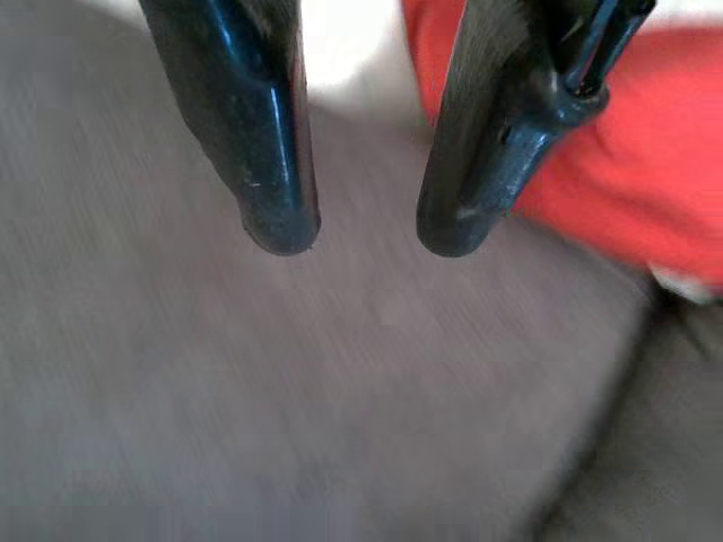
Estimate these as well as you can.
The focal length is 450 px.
Depth to the pillow at 655,169, please. (in cm)
Answer:
18.0cm.
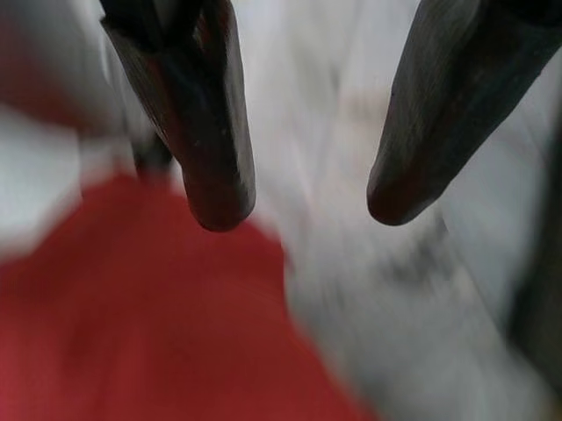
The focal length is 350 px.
Depth to pixel 394,122, please. (in cm)
Answer:
8.1cm.
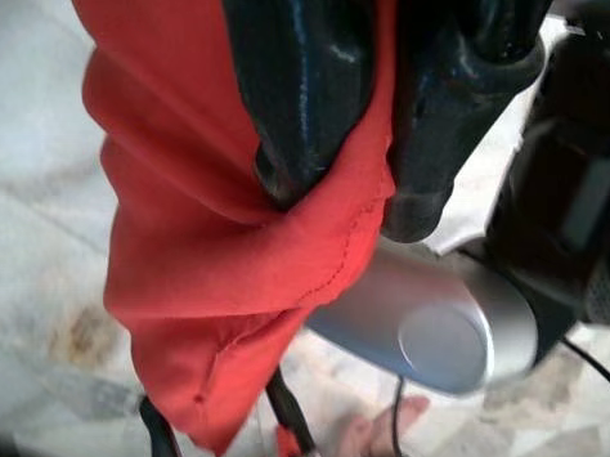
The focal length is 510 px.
Depth to the red pillow at 228,219, please. (in cm)
Answer:
10.0cm.
